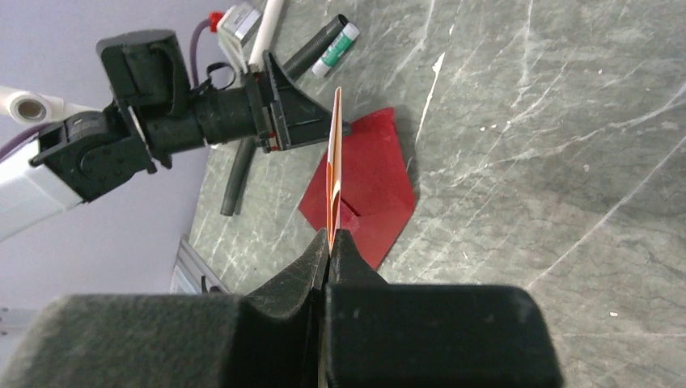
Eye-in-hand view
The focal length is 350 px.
> Figure out the depth difference between the point at (60, 92) and the closer point at (233, 34)
Give it in inches.
Depth difference is 8.3 in.
> Figure out the depth difference between the point at (564, 241) and the closer point at (346, 235)
Give it in inches.
Depth difference is 5.6 in.
> Figure out the depth difference between the point at (280, 138) and the closer point at (582, 343)
Give it in inches.
Depth difference is 3.7 in.
> Along the viewing direction, how far away is the point at (308, 86) (inches)?
The depth is 20.7 in.
